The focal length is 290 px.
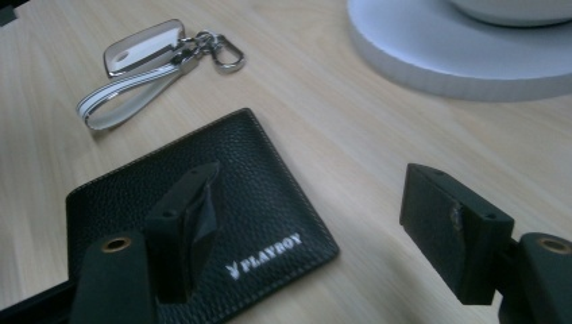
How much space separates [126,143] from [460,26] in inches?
8.51

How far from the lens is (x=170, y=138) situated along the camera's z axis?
18.6cm

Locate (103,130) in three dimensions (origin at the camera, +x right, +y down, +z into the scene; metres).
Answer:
(-0.127, -0.022, 0.203)

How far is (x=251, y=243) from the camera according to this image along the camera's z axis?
12.6 cm

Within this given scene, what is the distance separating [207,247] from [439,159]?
11.7 cm

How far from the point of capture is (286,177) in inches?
5.56

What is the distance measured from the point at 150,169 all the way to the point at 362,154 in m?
0.112

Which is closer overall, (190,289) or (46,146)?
(190,289)

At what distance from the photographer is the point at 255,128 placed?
0.521 feet

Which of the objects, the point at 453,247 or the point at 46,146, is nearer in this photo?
the point at 453,247

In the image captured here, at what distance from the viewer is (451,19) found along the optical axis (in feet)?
0.560

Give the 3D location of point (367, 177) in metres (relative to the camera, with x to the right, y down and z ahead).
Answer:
(0.041, 0.008, 0.145)

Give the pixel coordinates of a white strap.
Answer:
(127, 92)

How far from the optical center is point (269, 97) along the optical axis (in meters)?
0.186

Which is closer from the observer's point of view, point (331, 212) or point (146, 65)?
point (331, 212)

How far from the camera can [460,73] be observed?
0.149m

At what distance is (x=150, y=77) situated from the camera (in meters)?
0.204
